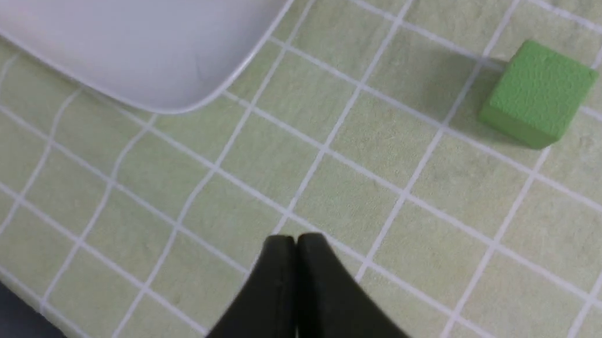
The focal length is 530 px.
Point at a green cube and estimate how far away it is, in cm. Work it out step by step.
Position in the image: (538, 92)
Edge pixels: (512, 137), (562, 55)
Size in the image = sqrt((562 - 512)^2 + (137 - 55)^2) = 96 px
True size: about 4.4 cm
Depth = focal length * true size / size in the image = 530 * 4.4 / 96 = 24.3 cm
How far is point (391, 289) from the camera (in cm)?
26.9
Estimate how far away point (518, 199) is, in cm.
26.3
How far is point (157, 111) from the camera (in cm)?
28.7
